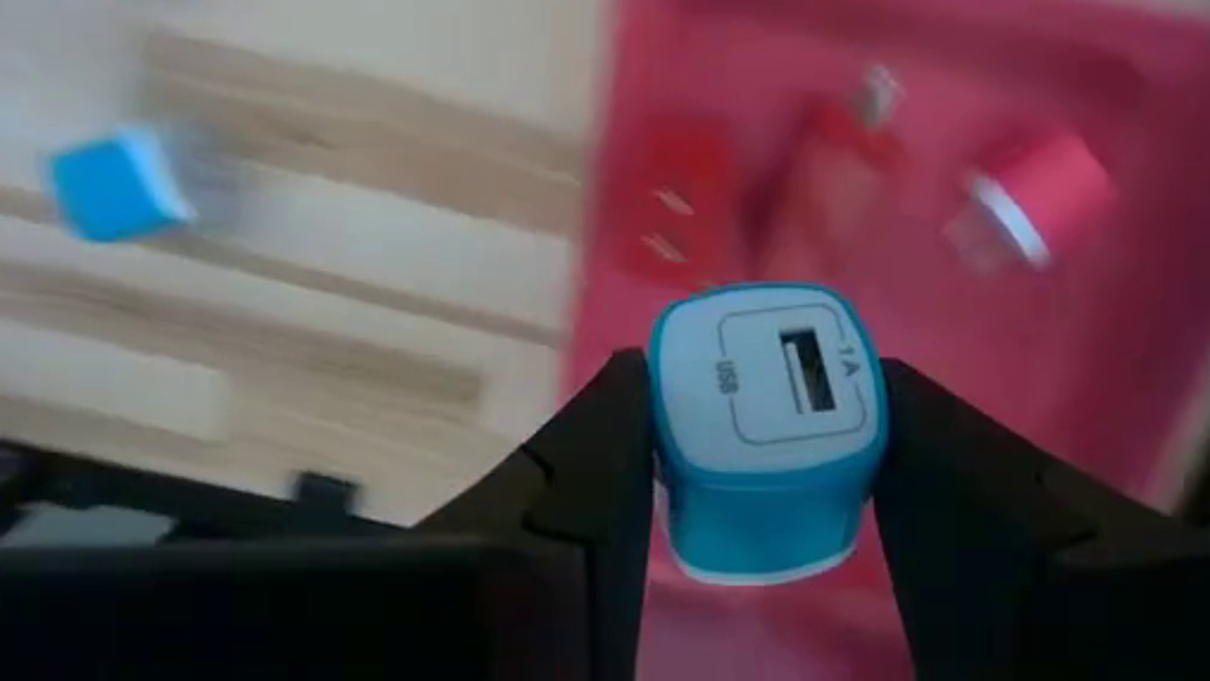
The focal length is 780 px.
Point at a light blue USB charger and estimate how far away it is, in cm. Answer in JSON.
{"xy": [765, 425], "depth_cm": 9.1}
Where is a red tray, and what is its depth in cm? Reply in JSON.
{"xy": [1165, 182], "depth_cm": 27.9}
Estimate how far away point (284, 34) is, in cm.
26.6
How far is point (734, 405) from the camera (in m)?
0.09
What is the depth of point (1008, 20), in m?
0.26
